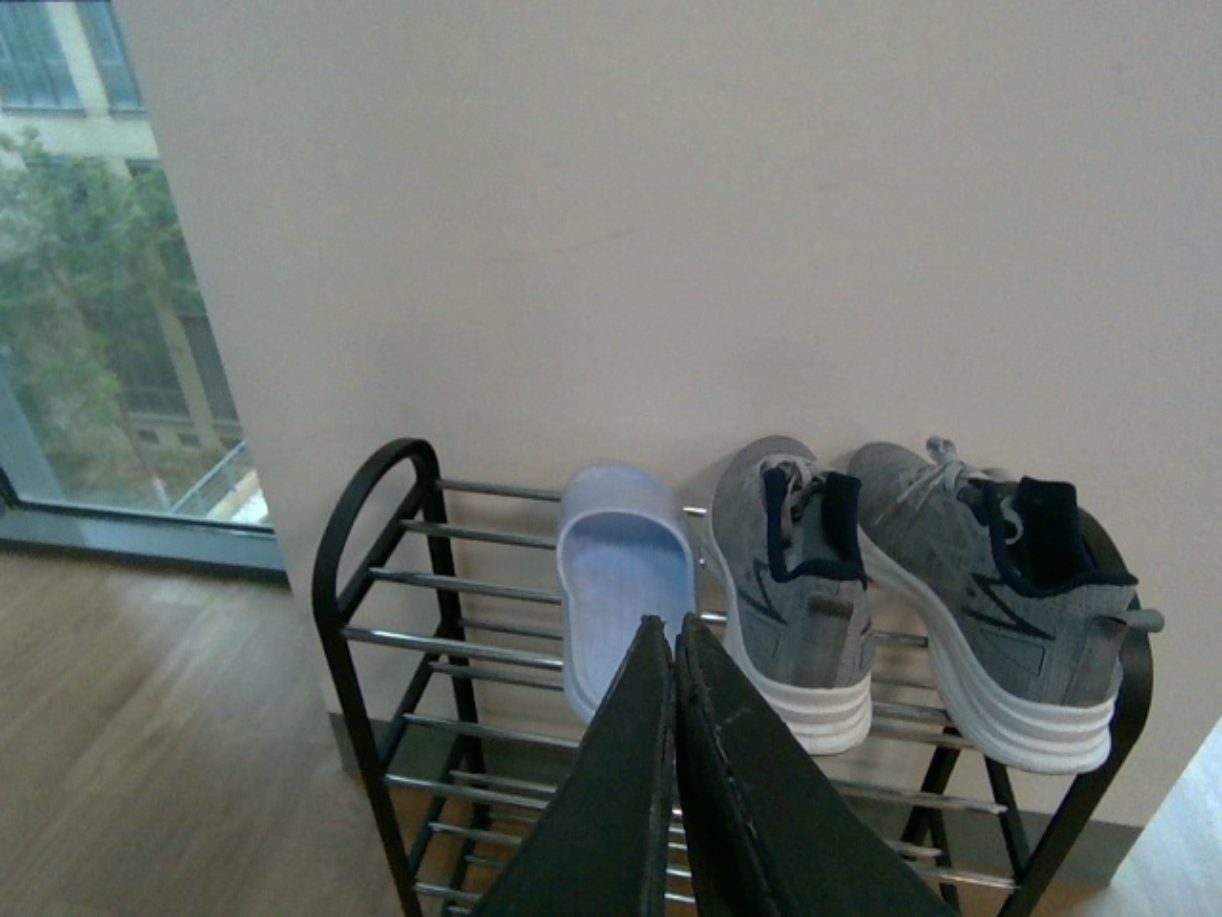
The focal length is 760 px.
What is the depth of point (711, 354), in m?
0.569
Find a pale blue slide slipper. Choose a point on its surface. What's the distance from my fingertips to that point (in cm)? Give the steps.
Where the fingertips would meet: at (671, 638), depth ≈ 10.0 cm
Pale blue slide slipper: at (623, 591), depth ≈ 48.9 cm
Ahead = object depth - fingertip depth = 48.9 - 10.0 = 38.9 cm
Right of the fingertips ≈ 0.0 cm
Down from the fingertips ≈ 5.7 cm
Total distance = sqrt(ahead^2 + right^2 + down^2) = sqrt(38.9^2 + 0.0^2 + 5.7^2) = 39.3 cm
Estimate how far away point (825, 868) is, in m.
0.060
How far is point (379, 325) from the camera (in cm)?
59.8
